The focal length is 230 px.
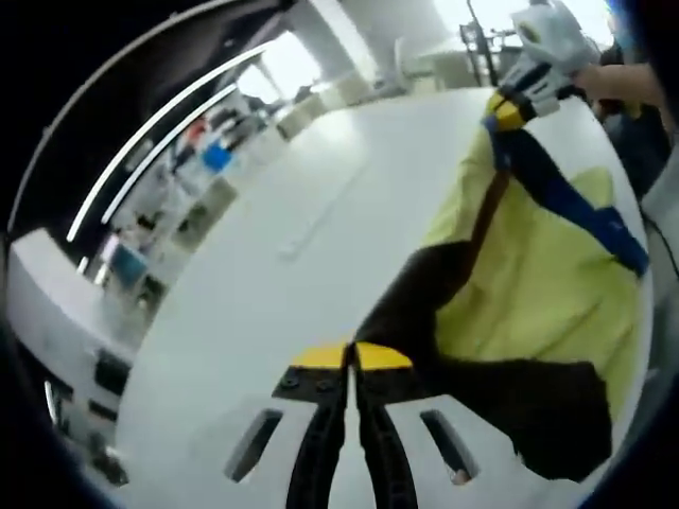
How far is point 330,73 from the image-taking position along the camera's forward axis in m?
3.360

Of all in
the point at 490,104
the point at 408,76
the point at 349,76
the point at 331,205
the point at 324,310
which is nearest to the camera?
the point at 490,104

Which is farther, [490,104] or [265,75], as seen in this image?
[265,75]

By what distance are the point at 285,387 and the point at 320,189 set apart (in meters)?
0.476

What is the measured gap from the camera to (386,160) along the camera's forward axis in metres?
0.453

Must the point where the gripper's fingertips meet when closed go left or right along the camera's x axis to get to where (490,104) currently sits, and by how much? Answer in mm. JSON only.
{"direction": "right", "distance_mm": 163}

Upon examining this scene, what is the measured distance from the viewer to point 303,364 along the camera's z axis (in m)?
0.086

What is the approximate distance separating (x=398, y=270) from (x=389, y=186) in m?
0.181

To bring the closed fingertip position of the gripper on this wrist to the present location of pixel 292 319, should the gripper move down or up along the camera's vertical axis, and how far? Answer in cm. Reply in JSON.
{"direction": "down", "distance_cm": 5.3}

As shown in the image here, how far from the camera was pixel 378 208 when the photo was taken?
0.371 meters

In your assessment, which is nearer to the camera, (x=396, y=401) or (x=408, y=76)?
(x=396, y=401)

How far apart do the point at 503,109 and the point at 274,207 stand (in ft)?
1.795

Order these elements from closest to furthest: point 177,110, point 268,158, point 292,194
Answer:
1. point 292,194
2. point 268,158
3. point 177,110

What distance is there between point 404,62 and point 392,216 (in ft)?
7.144

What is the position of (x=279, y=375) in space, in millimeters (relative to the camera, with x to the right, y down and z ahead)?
(-91, 170, 257)

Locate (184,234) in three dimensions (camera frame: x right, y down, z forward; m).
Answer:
(-3.281, -0.266, 3.656)

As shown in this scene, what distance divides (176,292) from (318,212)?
60.4cm

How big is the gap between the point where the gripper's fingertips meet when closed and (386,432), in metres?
0.079

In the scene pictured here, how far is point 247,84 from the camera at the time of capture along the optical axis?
12.322 ft

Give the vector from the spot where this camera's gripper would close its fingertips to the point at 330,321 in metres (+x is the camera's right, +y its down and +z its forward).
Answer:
(-0.020, 0.043, 0.153)

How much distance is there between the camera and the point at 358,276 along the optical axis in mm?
302

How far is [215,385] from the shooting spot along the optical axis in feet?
0.949

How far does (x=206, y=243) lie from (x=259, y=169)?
1611mm

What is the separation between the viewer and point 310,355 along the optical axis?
0.095m

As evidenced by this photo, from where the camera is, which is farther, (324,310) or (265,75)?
(265,75)

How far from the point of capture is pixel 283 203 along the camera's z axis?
557mm

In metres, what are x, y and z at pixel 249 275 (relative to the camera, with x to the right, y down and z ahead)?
(-0.201, 0.055, 0.431)
